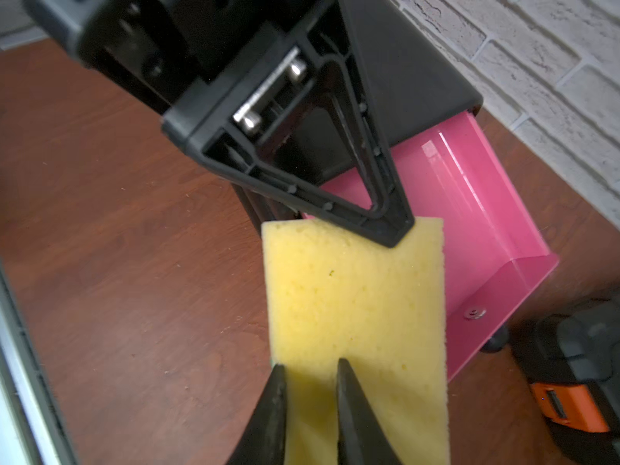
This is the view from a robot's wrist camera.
So how far away from us is the spot at 204,107 in this picture, in centimeters? Format: JSON

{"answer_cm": 8.3}

Report the depth value at the spot at 440,396. (Unit: centimeters) Format: JSON

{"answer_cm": 9.9}

How much distance separates the camera from the spot at 497,29, in centimeters? Format: JSON

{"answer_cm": 40.4}

What's the z-distance of the spot at 512,234 from the camera, in centimeters? Format: JSON

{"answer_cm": 22.8}

